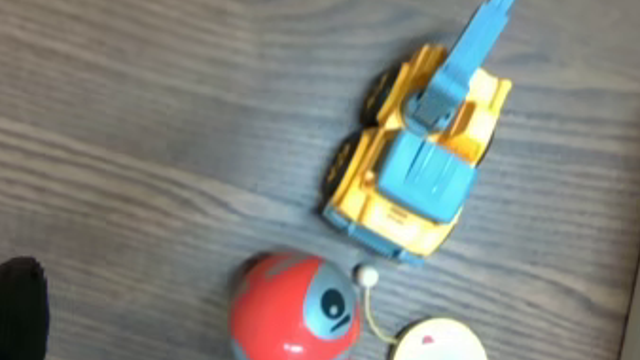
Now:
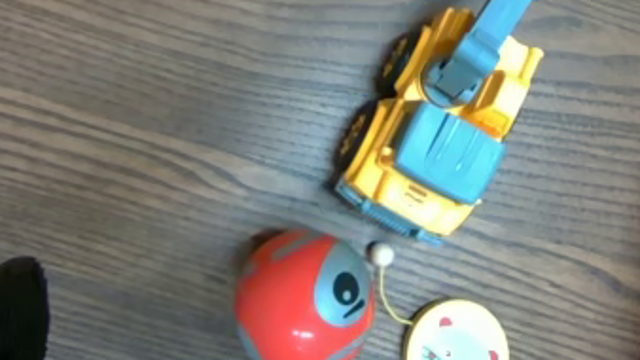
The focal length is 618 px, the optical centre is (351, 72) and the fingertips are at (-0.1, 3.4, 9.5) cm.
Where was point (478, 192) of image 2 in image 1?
[454, 211]
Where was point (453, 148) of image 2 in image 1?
[429, 172]
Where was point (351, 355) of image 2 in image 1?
out of view
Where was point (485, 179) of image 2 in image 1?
[460, 200]
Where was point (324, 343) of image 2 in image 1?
[313, 356]
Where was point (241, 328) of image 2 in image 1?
[235, 345]
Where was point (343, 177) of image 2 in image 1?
[330, 202]
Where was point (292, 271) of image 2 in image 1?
[282, 288]
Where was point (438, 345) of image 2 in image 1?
out of view
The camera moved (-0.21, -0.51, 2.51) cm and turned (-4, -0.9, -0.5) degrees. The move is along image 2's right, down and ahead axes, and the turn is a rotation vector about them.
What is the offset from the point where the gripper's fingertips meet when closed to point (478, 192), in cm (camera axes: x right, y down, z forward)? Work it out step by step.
Match in image 1: (454, 211)
Lens distortion: small
Corrected for the turn = (454, 211) rotated by (4, 0.9, 0.5) degrees = (462, 168)
Disparity in y = 168 - 192 = -24 px
Pixels from centre = 168 - 72 = 96 px
Depth = (focal length × move down - pixels from centre × move ahead) / disparity = (618 × (-0.51) - 96 × 2.51) / (-24) = (-315.18 - 240.96) / (-24) = -556.14 / (-24) = 23.2 cm
Right of the camera = (x - centre x) × depth / focal length = (478 - 351) × 23.2 / 618 = 4.8 cm
Down from the camera = (y - centre y) × depth / focal length = (192 - 72) × 23.2 / 618 = 4.5 cm
From the fingertips = (right, down, depth) - fingertips = (4.8, 4.5, 23.2) - (-0.1, 3.4, 9.5) = (4.9, 1.1, 13.7) cm
Between the fingers? no
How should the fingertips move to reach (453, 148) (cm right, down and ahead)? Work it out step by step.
Match in image 1: (429, 172)
Lens distortion: small
Corrected for the turn = (429, 172) rotated by (4, 0.9, 0.5) degrees = (437, 129)
Disparity in y = 129 - 148 = -19 px
Pixels from centre = 129 - 72 = 57 px
Depth = (focal length × move down - pixels from centre × move ahead) / disparity = (618 × (-0.51) - 57 × 2.51) / (-19) = (-315.18 - 143.07) / (-19) = -458.25 / (-19) = 24.1 cm
Right of the camera = (x - centre x) × depth / focal length = (453 - 351) × 24.1 / 618 = 4.0 cm
Down from the camera = (y - centre y) × depth / focal length = (148 - 72) × 24.1 / 618 = 3.0 cm
From the fingertips = (right, down, depth) - fingertips = (4.0, 3.0, 24.1) - (-0.1, 3.4, 9.5) = (4.1, -0.4, 14.6) cm
Between the fingers? no
